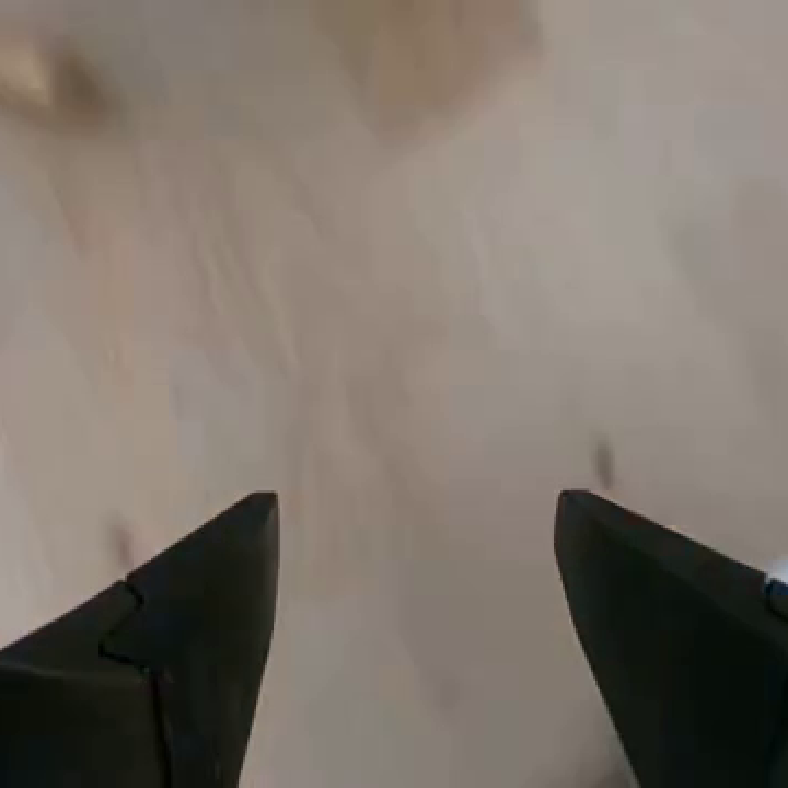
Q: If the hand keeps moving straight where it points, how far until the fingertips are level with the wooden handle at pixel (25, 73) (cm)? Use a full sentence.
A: The remaining forward travel before the fingers are even with the wooden handle at pixel (25, 73) is 14.6 centimetres.
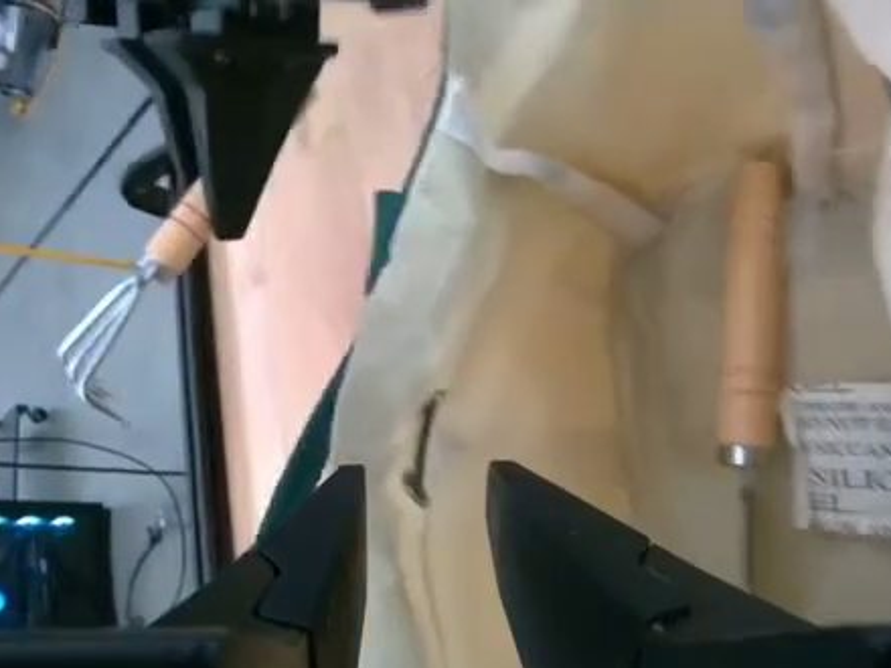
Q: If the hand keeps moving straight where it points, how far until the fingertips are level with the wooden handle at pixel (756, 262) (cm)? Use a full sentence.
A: The remaining forward travel before the fingers are even with the wooden handle at pixel (756, 262) is 12.4 centimetres.
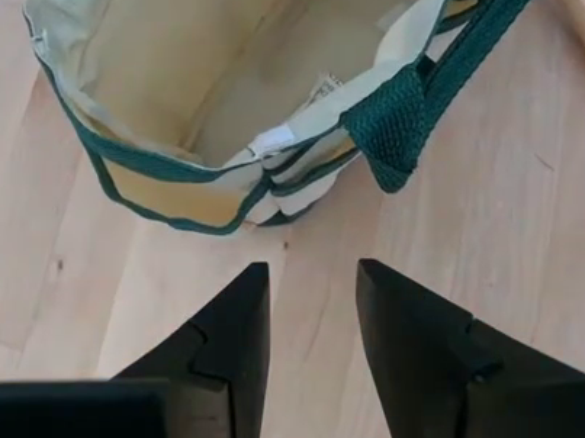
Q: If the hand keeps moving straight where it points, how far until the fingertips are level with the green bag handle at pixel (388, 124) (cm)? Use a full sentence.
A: The remaining forward travel before the fingers are even with the green bag handle at pixel (388, 124) is 3.4 centimetres.
